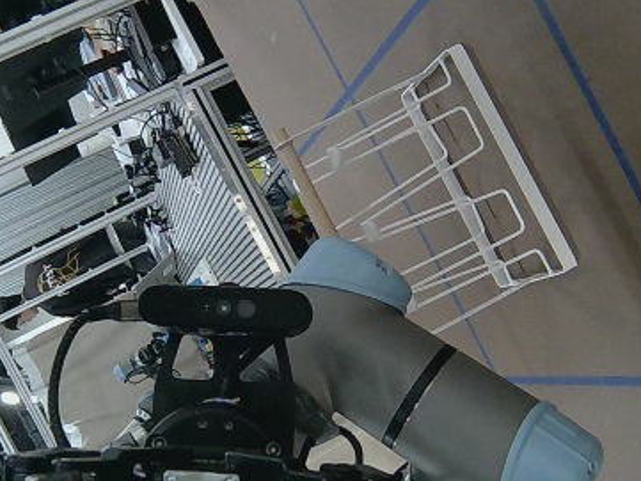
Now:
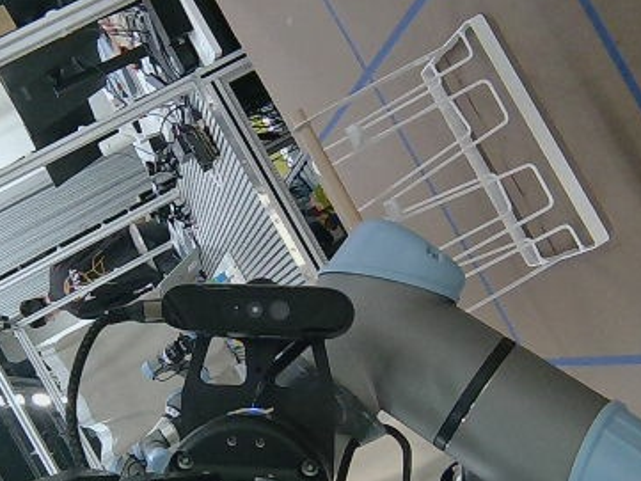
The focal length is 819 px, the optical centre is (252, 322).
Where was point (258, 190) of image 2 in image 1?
[236, 198]
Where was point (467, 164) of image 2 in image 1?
[444, 187]
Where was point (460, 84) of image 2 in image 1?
[438, 110]
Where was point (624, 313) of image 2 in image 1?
[588, 336]
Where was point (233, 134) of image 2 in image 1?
[213, 141]
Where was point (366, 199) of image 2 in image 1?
[344, 217]
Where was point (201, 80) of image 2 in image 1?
[183, 88]
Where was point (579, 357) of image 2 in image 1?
[544, 376]
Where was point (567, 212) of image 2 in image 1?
[537, 237]
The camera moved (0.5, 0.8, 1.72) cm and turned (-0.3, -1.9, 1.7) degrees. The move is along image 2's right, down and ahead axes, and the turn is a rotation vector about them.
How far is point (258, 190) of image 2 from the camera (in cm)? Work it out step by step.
Same point in image 1: (236, 198)
Lens distortion: small
Corrected for the turn = (236, 198) rotated by (0.3, 1.9, -1.7) degrees = (259, 194)
Disparity in y = 194 - 190 = 4 px, too small to triangulate
Estimated depth ~ 201.9 cm
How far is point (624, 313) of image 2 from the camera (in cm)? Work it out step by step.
Same point in image 1: (588, 336)
Lens distortion: small
Corrected for the turn = (588, 336) rotated by (0.3, 1.9, -1.7) degrees = (620, 321)
Disparity in y = 321 - 313 = 8 px, too small to triangulate
Estimated depth ~ 74.6 cm
